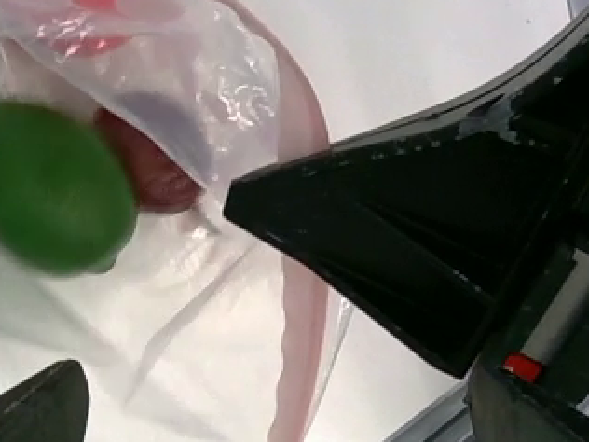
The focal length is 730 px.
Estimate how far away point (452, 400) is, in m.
0.577
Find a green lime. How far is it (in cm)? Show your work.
Pixel: (47, 183)
Opposite edges: (16, 257), (77, 121)
Apparent size = √((77 − 16)² + (257 − 121)²) = 149 px
Actual size ≈ 6.9 cm
Depth = focal length × actual size ÷ apparent size = 730 × 6.9 ÷ 149 = 33.8 cm
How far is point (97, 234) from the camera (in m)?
0.339
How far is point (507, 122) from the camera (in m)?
0.162
